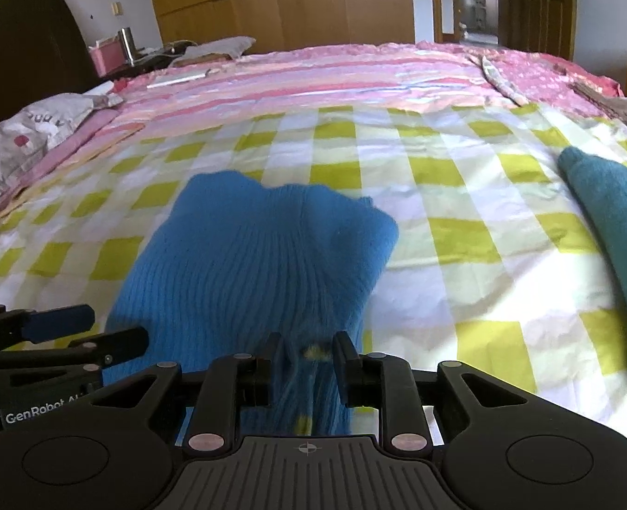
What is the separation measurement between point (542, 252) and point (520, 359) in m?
0.104

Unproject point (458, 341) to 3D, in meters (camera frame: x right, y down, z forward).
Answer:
(0.094, 0.056, 0.206)

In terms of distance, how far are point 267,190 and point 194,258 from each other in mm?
106

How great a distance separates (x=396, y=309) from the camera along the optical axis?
0.765ft

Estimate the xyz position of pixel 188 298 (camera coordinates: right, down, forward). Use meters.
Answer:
(-0.074, 0.026, 0.195)

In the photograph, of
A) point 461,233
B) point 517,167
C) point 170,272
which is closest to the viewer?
point 170,272

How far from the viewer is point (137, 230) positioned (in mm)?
342

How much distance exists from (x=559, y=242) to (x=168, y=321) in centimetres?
31.0

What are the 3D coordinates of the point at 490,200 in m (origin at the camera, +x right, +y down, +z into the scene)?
(0.174, -0.054, 0.307)

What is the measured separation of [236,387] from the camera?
78mm

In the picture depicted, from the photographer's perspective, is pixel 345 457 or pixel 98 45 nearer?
pixel 345 457

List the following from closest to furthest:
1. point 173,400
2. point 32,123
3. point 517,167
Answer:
point 173,400
point 517,167
point 32,123

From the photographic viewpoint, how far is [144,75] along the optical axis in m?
1.140

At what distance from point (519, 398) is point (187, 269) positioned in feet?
0.637

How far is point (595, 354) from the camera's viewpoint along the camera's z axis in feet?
0.579

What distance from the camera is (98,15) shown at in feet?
4.036

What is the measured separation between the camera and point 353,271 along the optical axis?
199mm

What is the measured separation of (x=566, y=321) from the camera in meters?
0.202

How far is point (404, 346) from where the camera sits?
20.9cm

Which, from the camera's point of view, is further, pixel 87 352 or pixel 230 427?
pixel 87 352

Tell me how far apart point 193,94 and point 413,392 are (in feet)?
2.967

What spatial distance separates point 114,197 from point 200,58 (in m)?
1.100

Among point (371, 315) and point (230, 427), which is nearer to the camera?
point (230, 427)
